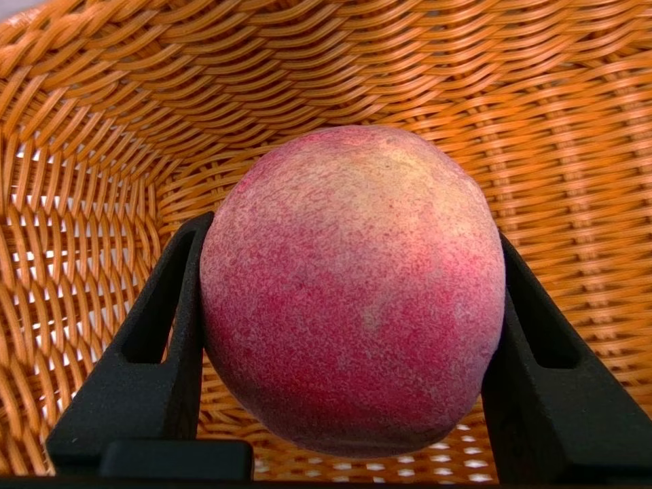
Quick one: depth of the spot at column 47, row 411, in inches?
Approximately 5.9 in.
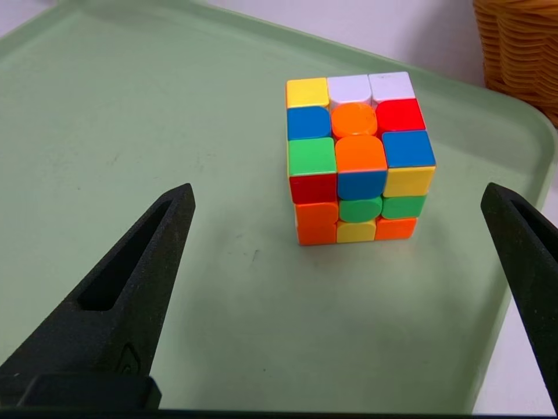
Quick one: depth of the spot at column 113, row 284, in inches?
Approximately 3.4 in.
